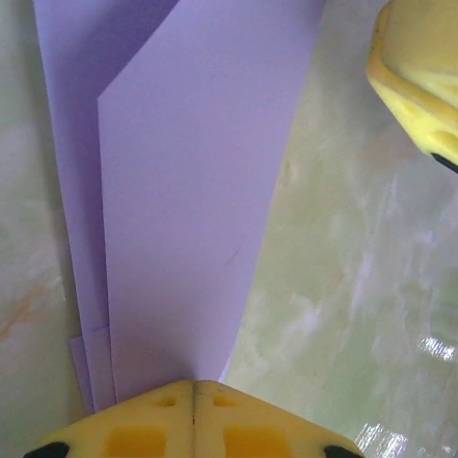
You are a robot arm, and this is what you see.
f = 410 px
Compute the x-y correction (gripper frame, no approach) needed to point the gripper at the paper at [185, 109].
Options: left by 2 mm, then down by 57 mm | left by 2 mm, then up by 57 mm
left by 2 mm, then up by 57 mm
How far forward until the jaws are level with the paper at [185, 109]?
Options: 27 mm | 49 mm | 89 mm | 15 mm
15 mm
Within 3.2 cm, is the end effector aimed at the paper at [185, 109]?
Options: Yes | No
No
